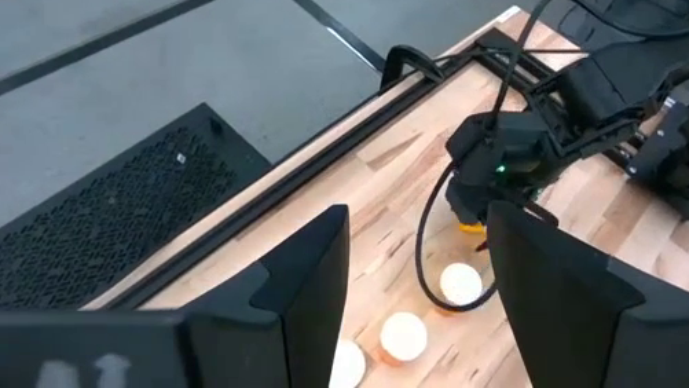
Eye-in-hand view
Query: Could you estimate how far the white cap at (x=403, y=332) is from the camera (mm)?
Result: about 451 mm
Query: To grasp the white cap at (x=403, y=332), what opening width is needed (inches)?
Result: about 1.8 in
